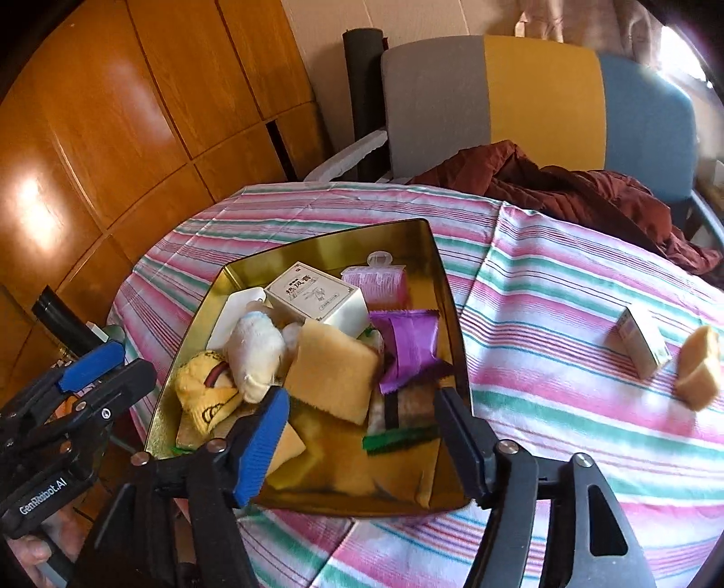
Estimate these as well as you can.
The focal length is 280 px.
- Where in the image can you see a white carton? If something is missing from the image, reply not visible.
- (x=317, y=296)
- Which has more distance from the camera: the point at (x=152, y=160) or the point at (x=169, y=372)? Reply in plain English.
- Between the point at (x=169, y=372) and the point at (x=152, y=160), the object deeper in the scene is the point at (x=152, y=160).
